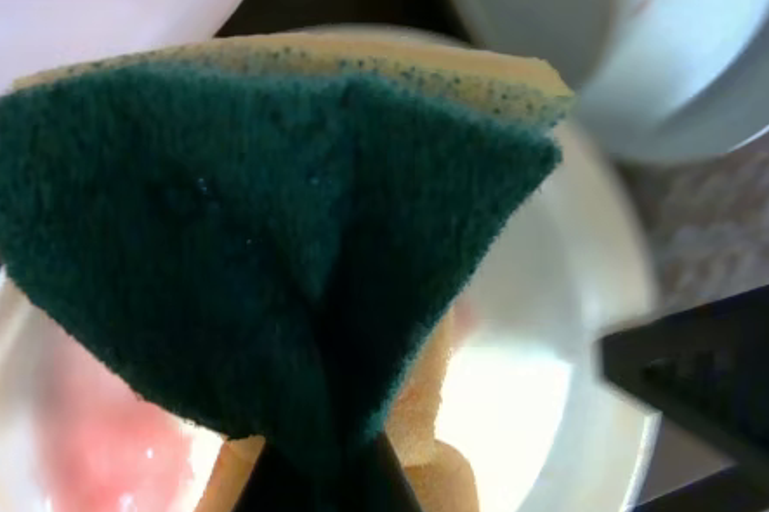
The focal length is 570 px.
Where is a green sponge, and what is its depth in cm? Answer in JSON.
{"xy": [249, 219], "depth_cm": 7.7}
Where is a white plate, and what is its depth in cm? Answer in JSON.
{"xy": [549, 434], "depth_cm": 18.5}
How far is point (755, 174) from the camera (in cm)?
22.0
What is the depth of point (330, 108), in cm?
7.3
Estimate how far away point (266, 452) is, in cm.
7.8
